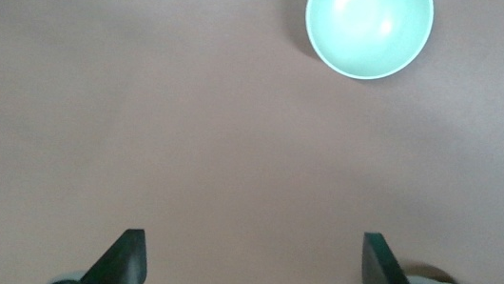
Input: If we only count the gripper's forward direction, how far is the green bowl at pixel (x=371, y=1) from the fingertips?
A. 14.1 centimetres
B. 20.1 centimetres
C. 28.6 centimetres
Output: C
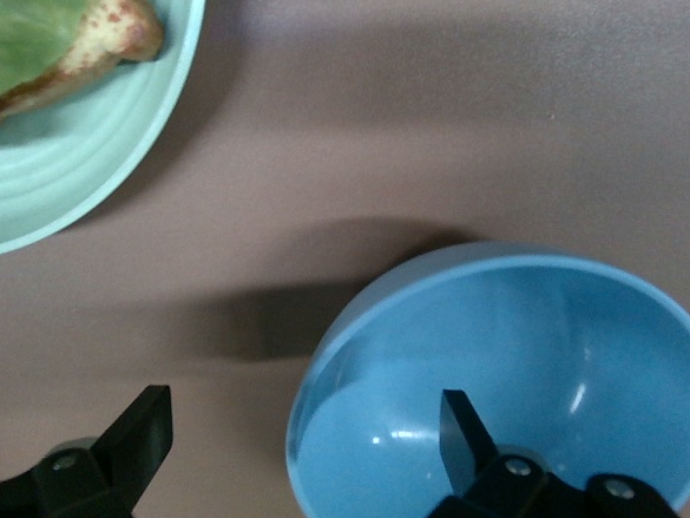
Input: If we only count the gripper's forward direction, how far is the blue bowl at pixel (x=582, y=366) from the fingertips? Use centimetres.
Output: 1.5 centimetres
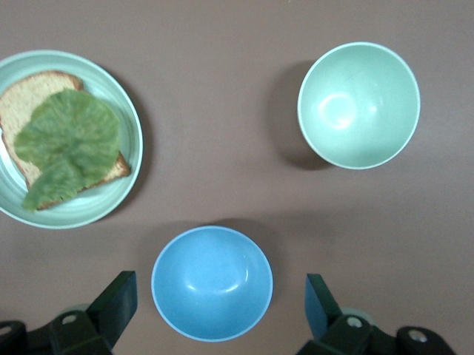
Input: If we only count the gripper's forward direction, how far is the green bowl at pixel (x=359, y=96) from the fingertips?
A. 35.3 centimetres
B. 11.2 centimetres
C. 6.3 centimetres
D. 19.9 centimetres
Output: D
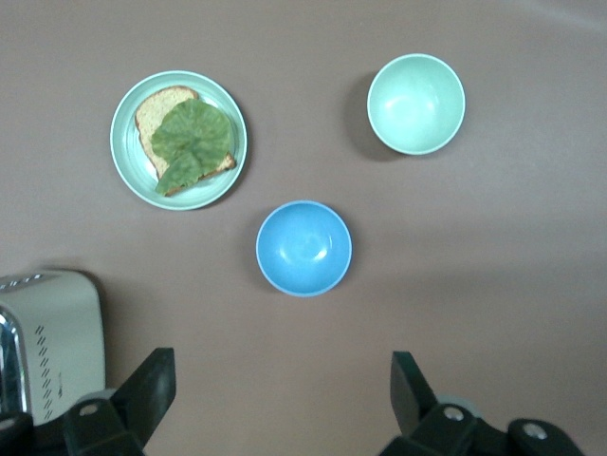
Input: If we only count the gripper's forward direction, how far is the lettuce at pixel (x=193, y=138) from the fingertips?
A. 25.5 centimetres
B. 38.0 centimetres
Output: B
